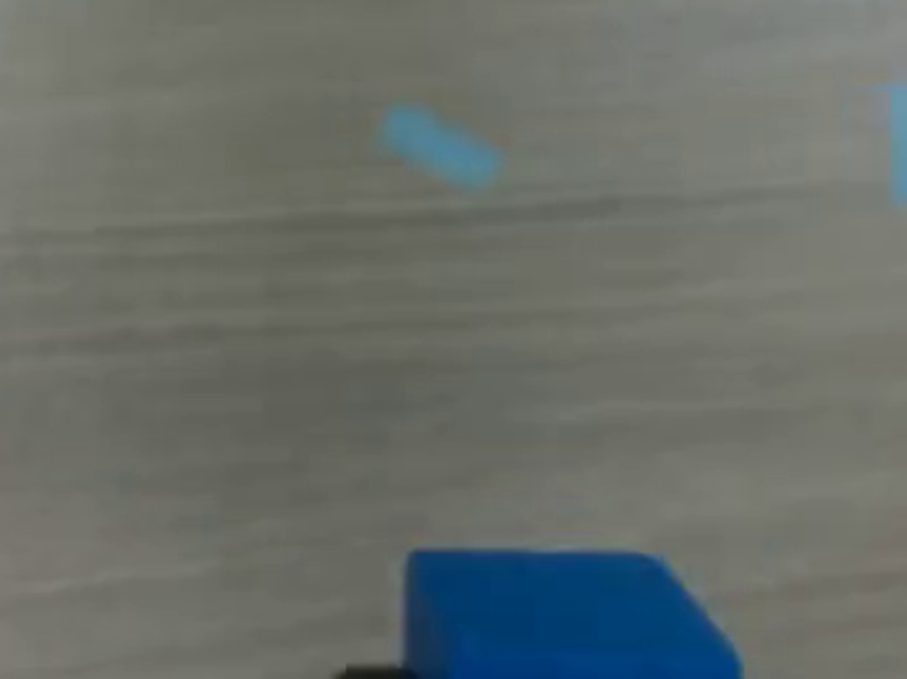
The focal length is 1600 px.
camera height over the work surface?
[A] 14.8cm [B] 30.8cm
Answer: [B] 30.8cm
